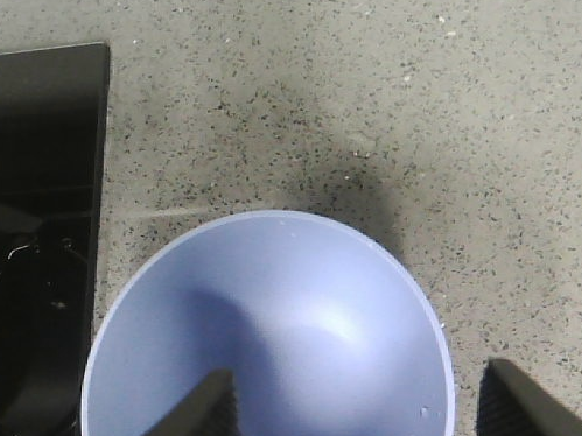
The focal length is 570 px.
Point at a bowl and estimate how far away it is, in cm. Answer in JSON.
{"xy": [271, 374], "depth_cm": 29.0}
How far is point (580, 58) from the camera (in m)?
0.32
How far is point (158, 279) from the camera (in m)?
0.25
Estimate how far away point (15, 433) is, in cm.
30.5
